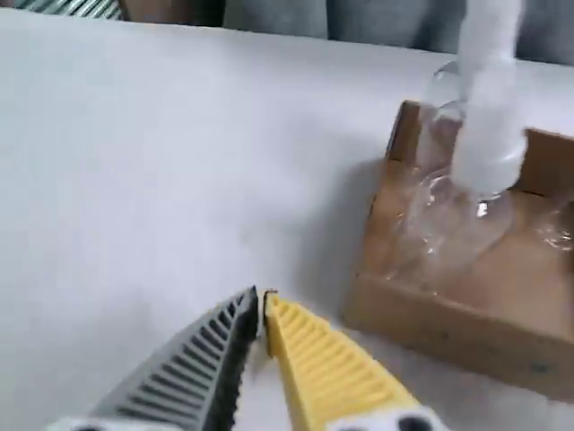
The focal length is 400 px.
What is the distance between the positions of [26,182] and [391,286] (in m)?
0.255

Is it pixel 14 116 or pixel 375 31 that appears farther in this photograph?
pixel 375 31

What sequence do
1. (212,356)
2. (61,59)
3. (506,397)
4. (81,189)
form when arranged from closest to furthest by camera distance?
(212,356) → (506,397) → (81,189) → (61,59)

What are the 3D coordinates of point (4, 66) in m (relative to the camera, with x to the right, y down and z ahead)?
(-0.256, -0.137, 0.366)

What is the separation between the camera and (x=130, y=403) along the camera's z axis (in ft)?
0.266

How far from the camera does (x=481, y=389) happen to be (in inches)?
8.31

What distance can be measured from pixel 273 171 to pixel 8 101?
23.5cm

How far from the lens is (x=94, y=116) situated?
32.5 cm

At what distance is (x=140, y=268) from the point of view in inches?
9.54

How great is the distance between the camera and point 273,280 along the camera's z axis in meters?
0.238

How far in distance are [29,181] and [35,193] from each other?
0.013m

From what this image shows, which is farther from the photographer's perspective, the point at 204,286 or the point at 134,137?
the point at 134,137

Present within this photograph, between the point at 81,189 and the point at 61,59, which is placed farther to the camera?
the point at 61,59

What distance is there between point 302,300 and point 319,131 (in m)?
0.144

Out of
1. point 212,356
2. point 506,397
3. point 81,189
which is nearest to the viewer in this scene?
point 212,356

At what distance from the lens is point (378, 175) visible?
0.294 meters

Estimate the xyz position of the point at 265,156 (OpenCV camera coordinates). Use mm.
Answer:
(-17, -45, 299)

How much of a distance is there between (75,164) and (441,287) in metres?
0.263

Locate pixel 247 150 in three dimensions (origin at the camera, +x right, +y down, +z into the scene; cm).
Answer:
(-3.0, -5.0, 30.3)

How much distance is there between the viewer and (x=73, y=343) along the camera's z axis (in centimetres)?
21.5

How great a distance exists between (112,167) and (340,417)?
0.262m

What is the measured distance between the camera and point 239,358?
4.19 inches

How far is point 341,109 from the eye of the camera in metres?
0.334
